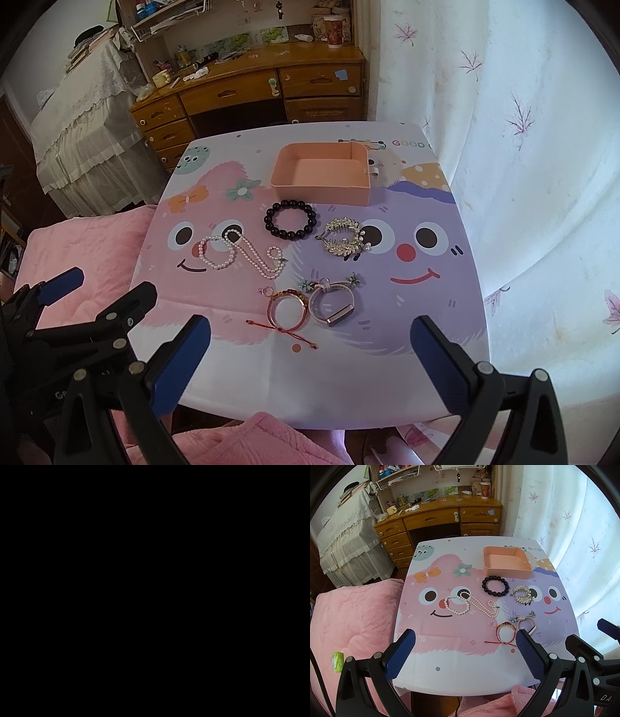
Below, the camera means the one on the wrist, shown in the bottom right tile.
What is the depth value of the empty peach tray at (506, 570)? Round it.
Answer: 0.39 meters
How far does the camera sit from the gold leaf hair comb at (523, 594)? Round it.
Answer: 0.38 meters
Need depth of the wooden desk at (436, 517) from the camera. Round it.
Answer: 0.81 meters
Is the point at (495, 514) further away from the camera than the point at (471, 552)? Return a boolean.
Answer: true
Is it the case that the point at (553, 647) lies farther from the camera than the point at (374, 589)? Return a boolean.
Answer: false
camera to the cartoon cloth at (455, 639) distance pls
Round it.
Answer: 0.32 meters
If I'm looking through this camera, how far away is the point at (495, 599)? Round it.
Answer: 0.38 meters
